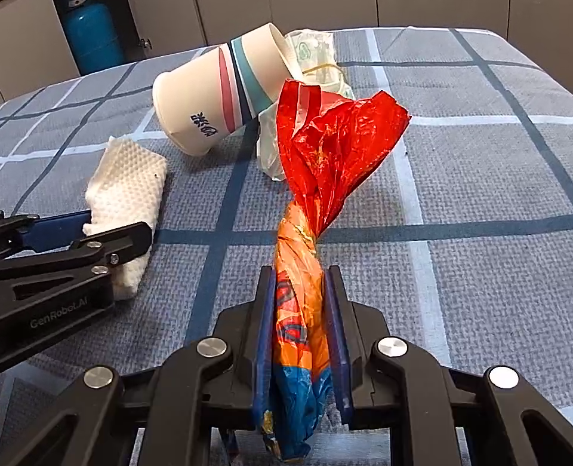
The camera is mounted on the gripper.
**Question:** Depth of point (56, 162) minus depth of the twisted wrapper seen at (324, 153)?
1. 6.0 inches 2. 12.5 inches
**Answer:** 1

**Question:** Is it more than 20 inches from the camera to point (206, 184)?
1. No 2. Yes
**Answer:** 1

**Question:** So how far away from us is point (148, 193) in this picture?
1. 5.6 inches 2. 3.7 inches 3. 12.9 inches 4. 8.5 inches
**Answer:** 4

**Question:** How far apart are the twisted wrapper seen at (324, 153) and point (334, 444) in real space, point to point?
1. 4.6 inches 2. 9.9 inches
**Answer:** 1

